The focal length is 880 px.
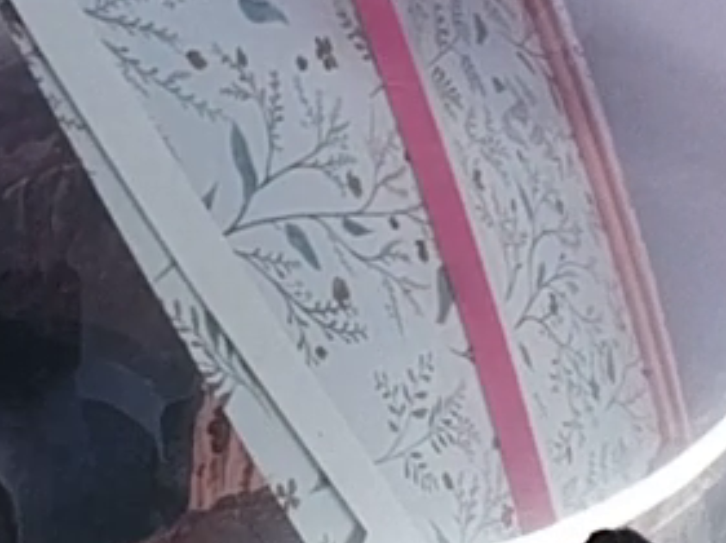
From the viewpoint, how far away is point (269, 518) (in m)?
0.27

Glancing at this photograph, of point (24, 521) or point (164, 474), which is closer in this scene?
point (24, 521)

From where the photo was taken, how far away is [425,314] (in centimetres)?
39.4

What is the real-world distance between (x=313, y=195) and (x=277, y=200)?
25mm

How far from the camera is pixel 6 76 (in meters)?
0.22

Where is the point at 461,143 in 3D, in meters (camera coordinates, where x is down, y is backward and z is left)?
(-0.069, -0.478, -0.054)

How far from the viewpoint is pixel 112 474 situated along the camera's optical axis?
220 mm

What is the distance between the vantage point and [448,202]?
1.440 ft

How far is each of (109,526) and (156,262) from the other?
0.08m

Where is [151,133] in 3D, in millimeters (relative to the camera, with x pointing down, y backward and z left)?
(-43, -265, 66)

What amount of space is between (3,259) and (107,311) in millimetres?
35

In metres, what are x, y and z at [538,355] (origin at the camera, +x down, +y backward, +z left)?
(0.049, -0.498, -0.101)

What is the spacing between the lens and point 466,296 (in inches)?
17.00

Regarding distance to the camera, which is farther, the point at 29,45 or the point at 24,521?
the point at 29,45

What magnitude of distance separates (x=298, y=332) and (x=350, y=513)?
0.223 ft

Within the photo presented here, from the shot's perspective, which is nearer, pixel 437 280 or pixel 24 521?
pixel 24 521

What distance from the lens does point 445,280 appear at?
1.371 feet

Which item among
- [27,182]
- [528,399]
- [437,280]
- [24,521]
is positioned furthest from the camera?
[528,399]

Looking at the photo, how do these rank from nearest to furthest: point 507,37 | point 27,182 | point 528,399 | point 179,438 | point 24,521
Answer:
point 24,521 < point 27,182 < point 179,438 < point 528,399 < point 507,37

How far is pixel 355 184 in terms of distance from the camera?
0.37 meters

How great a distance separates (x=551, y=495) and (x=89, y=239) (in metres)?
0.33

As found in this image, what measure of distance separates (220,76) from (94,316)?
0.383 feet

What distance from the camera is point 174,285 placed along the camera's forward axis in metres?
0.26
